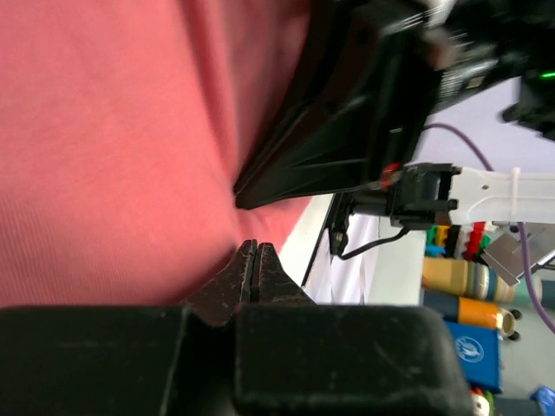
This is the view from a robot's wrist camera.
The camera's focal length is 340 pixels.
Quick one: depth of pixel column 494, row 318? Tell me briefly. Answer: Estimated at 217.6 cm.
Identify whichever of pixel column 509, row 152 and pixel column 356, row 301 lies farther from the camera. Answer in a sentence. Answer: It's pixel column 356, row 301.
How far off is pixel column 179, row 367 from whoever took this picture? Answer in a sentence. Answer: That's 3.9 cm.
How far back from the lens is pixel column 93, row 399? Tell me briefly. Answer: Estimated at 2.9 cm.
i need the depth for pixel column 199, row 36
Tell me briefly. Answer: Roughly 15.4 cm from the viewpoint.
